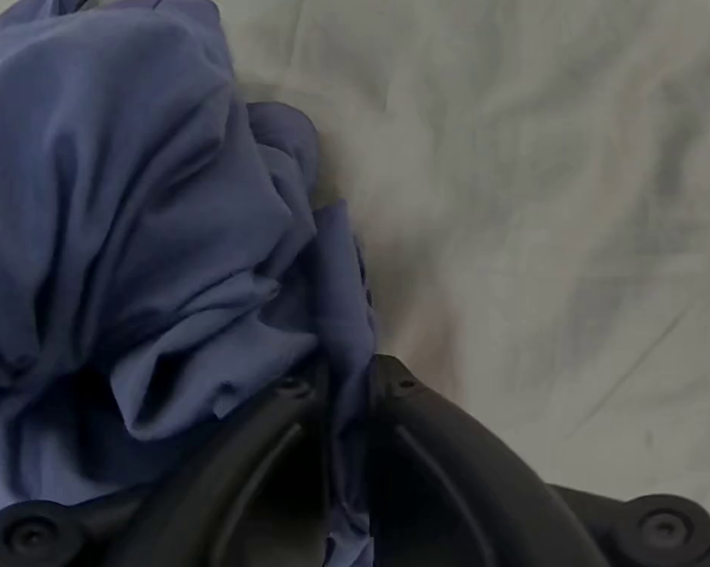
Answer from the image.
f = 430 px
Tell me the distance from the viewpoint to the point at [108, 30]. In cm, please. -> 7.0
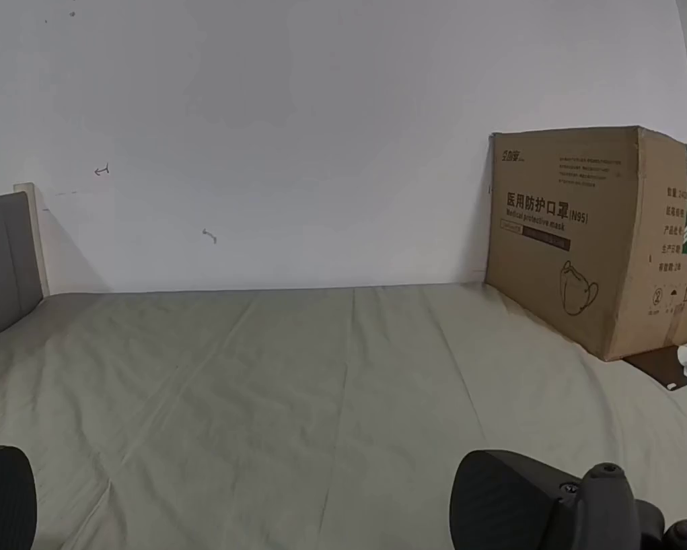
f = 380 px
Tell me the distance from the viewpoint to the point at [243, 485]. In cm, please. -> 40.6
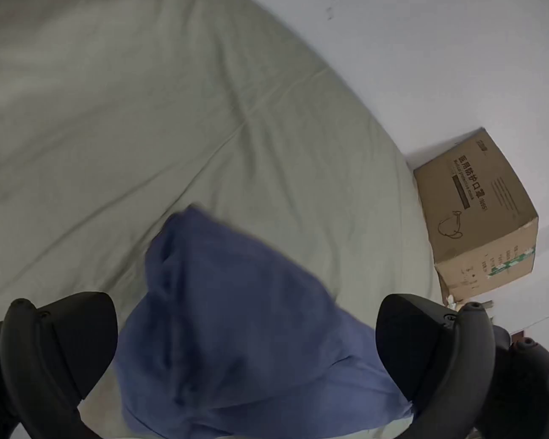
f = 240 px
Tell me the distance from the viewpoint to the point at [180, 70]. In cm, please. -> 26.8
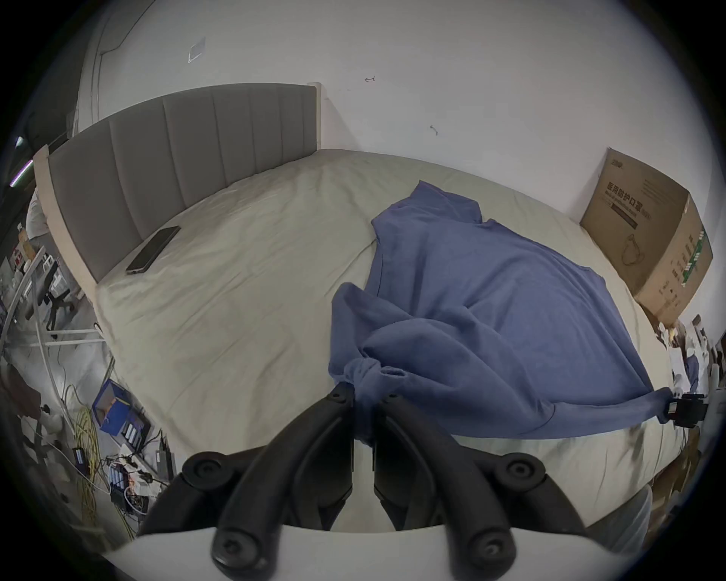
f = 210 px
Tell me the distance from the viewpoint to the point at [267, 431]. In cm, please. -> 14.2
